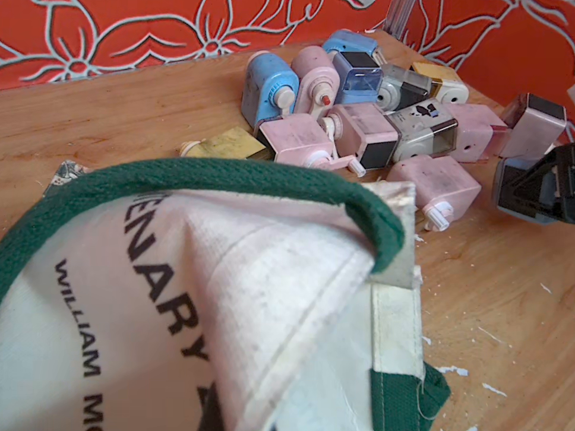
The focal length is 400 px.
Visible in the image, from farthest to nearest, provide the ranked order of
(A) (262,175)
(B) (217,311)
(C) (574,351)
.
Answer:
1. (C) (574,351)
2. (A) (262,175)
3. (B) (217,311)

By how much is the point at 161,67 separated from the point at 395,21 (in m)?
0.582

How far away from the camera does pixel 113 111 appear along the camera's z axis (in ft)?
1.618

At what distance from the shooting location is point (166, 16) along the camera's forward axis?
22.67 inches

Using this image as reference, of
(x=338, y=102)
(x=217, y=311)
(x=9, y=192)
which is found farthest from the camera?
(x=338, y=102)

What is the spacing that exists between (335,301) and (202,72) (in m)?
0.576

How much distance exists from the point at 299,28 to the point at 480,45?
0.353m

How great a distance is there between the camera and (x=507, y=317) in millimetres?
424

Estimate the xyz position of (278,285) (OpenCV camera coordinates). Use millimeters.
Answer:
(-3, 14, 94)

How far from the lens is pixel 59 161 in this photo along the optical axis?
0.416 metres

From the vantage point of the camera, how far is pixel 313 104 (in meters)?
0.520

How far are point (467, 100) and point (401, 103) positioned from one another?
0.125 metres

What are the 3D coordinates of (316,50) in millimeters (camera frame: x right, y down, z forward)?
(37, -208, 527)

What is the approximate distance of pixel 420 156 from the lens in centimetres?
47.8

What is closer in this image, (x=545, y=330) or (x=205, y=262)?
(x=205, y=262)

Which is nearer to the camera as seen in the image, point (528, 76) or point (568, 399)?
point (568, 399)

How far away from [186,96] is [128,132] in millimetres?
114

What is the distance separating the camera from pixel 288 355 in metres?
0.084

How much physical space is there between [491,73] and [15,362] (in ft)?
2.936

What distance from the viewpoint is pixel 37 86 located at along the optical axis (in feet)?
1.607

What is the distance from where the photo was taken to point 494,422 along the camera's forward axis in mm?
354

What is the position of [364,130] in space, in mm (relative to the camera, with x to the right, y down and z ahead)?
(88, -98, 488)
